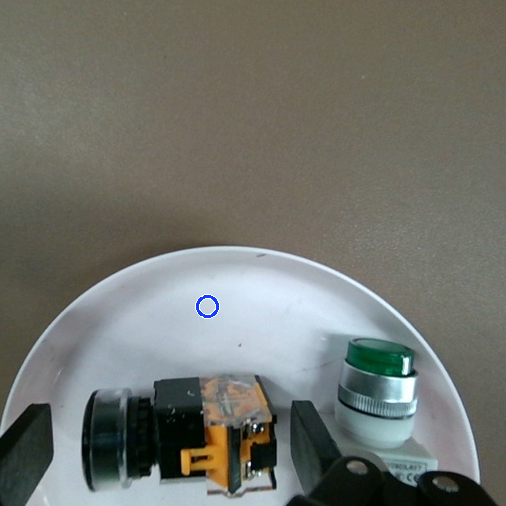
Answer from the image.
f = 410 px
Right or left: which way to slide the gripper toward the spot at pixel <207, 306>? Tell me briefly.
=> Easy: right.
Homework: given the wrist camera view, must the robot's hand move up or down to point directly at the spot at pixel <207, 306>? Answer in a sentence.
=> Camera frame says up.
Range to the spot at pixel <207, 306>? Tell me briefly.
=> 17.0 centimetres, roughly.
